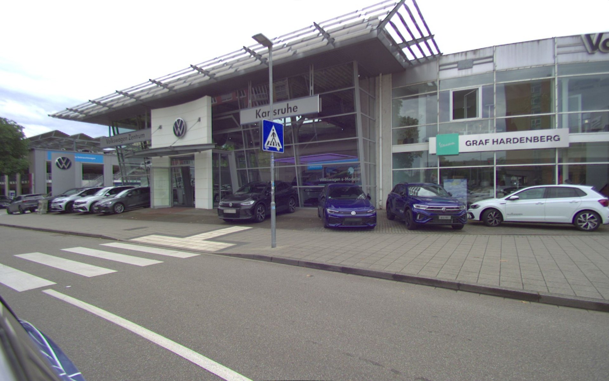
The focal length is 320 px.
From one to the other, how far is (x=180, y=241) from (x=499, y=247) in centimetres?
873

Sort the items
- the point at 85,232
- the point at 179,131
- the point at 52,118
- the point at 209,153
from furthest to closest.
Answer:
1. the point at 52,118
2. the point at 179,131
3. the point at 209,153
4. the point at 85,232

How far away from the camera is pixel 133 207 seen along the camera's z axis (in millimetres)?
19984

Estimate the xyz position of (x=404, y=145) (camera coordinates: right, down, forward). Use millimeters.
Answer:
(5080, -2066, 15282)

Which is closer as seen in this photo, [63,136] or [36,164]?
[36,164]

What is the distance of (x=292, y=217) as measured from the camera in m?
14.2

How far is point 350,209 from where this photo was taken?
10.2 metres

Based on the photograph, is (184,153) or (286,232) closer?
(286,232)

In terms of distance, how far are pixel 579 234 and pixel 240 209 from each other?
10837mm

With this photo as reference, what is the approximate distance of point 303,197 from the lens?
17324mm

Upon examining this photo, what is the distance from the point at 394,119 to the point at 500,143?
4.88 meters

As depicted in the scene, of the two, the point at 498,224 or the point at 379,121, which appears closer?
the point at 498,224

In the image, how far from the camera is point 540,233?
9190 mm

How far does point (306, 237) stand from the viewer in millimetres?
9387

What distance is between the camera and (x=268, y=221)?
13284 mm

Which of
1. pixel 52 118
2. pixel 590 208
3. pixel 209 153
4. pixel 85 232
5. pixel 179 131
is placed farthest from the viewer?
pixel 52 118

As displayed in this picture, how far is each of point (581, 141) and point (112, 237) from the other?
60.2 ft

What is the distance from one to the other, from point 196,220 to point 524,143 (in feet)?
47.1

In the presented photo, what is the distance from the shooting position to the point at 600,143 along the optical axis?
12.9 meters

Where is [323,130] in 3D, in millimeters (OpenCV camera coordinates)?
(2175, -5287, 29413)

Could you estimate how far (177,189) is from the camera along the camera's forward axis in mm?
22518

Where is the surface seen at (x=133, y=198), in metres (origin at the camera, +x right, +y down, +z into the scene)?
(-10.59, 0.59, 20.12)

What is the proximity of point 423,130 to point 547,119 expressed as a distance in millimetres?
6032
